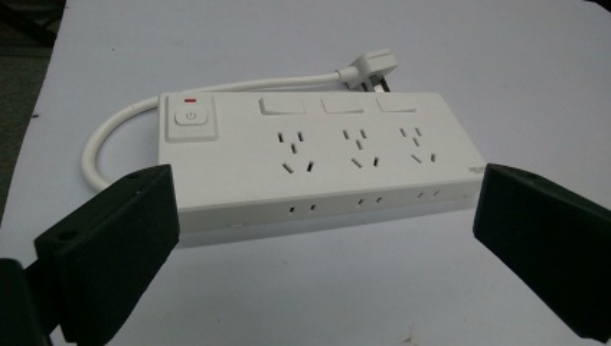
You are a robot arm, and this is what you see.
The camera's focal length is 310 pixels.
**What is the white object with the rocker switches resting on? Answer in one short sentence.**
It is resting on a flat, pale surface.

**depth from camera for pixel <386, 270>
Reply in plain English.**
Somewhere near 18.2 cm.

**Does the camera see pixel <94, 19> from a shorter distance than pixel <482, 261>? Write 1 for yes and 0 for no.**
0

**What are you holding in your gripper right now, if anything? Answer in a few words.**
Nothing, the jaws are open

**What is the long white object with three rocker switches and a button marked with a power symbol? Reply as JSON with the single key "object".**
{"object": "power strip"}

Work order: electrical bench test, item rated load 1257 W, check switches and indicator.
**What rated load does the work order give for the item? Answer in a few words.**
1257 W

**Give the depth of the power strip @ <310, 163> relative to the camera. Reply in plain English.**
18.7 cm or so.

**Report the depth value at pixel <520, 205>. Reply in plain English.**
Around 7.9 cm.

